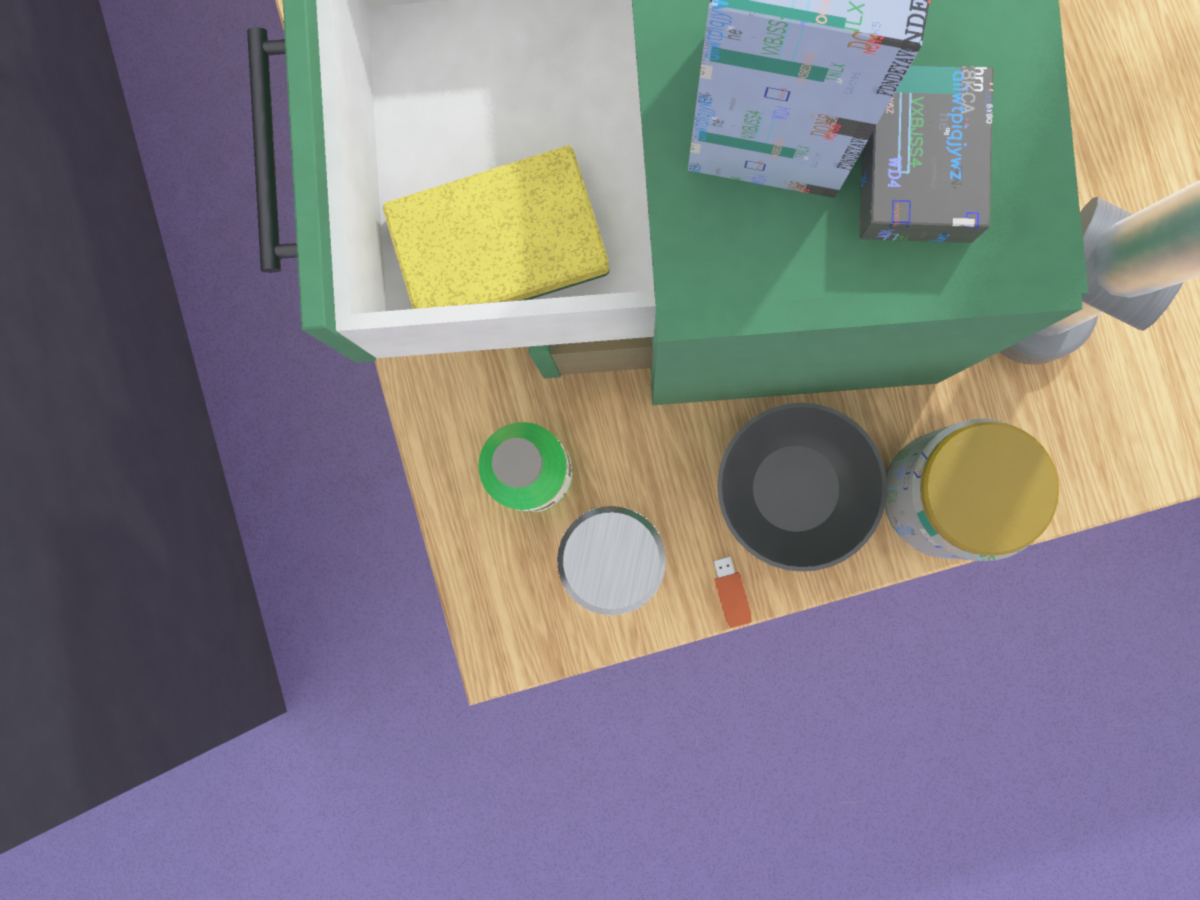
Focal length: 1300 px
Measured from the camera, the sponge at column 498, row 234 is 73.4 cm away.
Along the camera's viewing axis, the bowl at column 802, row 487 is 89.9 cm out.
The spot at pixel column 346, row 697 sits 164.0 cm from the camera.
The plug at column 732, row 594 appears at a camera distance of 89.0 cm.
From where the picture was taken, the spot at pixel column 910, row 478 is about 80.7 cm away.
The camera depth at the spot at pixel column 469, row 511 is 90.9 cm.
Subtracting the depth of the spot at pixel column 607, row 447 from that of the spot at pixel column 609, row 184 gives -15.0 cm.
